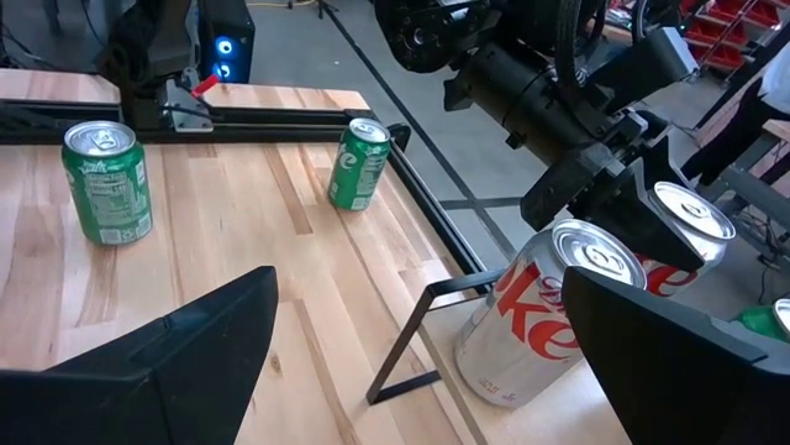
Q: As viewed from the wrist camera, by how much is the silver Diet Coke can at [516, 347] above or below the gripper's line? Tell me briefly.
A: That's 92 mm down, gripper frame.
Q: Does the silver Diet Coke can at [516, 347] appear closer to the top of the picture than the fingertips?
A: No.
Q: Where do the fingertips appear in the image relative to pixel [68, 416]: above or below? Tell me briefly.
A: The fingertips appear above pixel [68, 416] in the image.
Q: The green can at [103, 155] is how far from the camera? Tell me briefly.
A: It's 353 mm away.
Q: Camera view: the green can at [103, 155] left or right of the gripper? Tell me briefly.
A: My answer: left.
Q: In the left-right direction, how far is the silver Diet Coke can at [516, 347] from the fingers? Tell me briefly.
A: Around 59 mm to the right.
